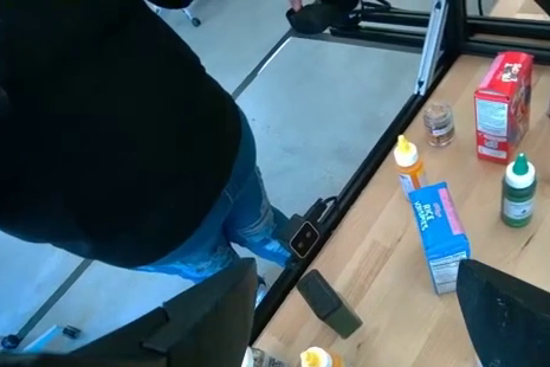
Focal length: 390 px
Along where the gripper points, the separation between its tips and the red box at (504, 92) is 34.9 cm.
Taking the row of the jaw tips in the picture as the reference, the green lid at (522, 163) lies above it.
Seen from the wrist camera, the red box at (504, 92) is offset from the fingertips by 18.9 cm to the right.
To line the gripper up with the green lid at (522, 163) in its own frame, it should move 18.9 cm to the right and 3.6 cm down.
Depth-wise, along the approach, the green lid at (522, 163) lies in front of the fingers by 28.5 cm.
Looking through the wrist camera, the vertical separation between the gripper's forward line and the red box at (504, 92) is 2.9 cm up.
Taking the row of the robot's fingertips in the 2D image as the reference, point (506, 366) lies below it.
